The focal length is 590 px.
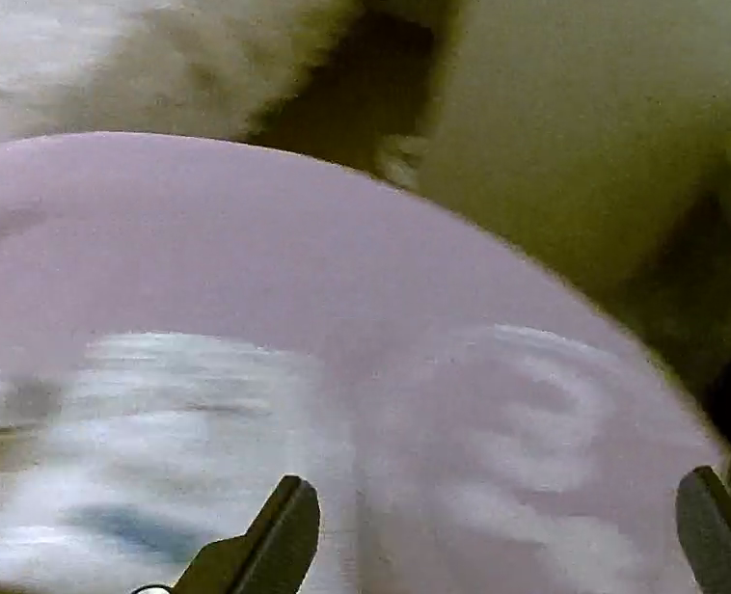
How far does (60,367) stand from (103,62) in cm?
38.3

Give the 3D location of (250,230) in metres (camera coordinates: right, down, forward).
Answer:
(-0.055, -0.031, 0.276)

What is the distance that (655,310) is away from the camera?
0.693 metres

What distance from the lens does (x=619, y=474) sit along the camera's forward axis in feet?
0.737

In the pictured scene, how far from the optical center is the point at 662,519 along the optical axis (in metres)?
0.213

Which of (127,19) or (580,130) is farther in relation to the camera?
(580,130)

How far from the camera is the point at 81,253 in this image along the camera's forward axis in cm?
24.7

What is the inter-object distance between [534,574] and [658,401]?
0.376 feet

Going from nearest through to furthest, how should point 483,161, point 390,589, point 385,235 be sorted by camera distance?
point 390,589, point 385,235, point 483,161

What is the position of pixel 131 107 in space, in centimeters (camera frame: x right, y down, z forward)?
(-22.5, -17.4, 50.6)

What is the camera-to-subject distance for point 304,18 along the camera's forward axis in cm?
83.6

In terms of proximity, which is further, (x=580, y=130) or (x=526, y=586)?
(x=580, y=130)

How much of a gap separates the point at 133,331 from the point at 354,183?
5.68 inches

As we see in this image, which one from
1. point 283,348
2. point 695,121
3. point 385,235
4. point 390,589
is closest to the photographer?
point 390,589

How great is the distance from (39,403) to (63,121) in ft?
1.043

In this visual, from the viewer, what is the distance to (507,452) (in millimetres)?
225

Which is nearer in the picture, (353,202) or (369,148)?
(353,202)

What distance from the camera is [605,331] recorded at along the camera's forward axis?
0.280 metres

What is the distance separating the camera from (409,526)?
0.197 metres

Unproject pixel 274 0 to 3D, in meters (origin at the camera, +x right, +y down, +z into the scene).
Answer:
(-0.145, -0.410, 0.755)

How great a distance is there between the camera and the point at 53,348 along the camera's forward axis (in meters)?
0.214

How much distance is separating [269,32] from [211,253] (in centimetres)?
59.5

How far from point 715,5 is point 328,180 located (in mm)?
515
